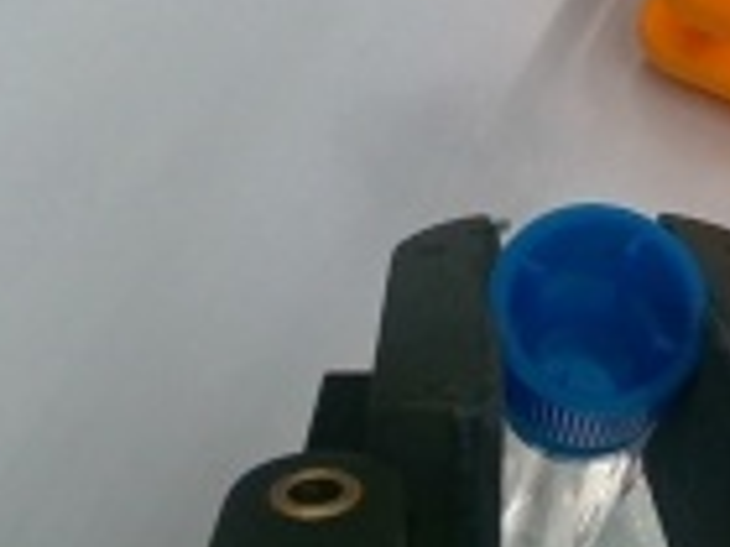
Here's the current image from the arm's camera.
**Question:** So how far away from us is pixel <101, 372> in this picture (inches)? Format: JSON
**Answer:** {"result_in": 10.3}

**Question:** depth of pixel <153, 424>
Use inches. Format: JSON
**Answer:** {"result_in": 10.1}

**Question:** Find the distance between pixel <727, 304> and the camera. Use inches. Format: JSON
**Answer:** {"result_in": 3.5}

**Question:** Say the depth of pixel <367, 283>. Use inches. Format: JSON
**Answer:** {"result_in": 10.6}

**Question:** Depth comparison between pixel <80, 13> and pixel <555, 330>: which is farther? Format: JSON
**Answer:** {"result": "pixel <80, 13>"}

